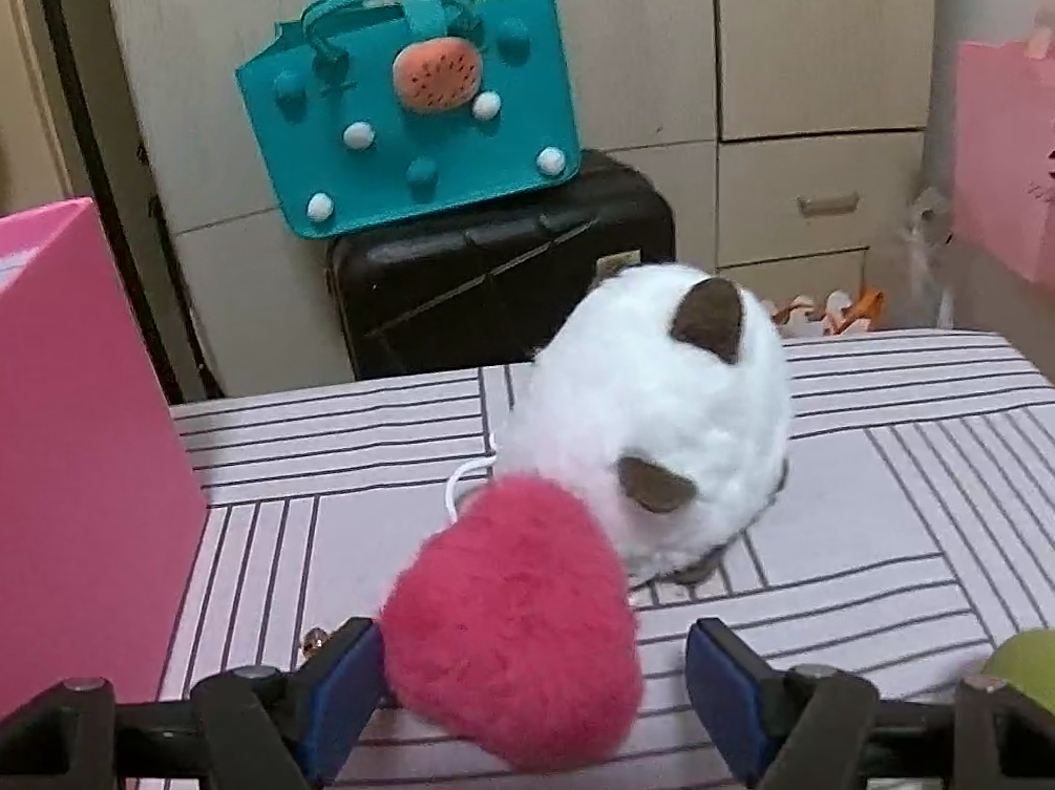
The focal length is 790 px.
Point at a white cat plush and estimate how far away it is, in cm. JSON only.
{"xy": [655, 407], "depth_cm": 17.4}
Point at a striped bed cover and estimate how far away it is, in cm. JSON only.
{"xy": [952, 511], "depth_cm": 21.5}
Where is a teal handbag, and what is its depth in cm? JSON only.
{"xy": [410, 94], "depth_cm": 63.2}
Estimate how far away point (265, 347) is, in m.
0.994
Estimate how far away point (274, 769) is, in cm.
7.8
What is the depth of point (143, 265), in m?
1.091
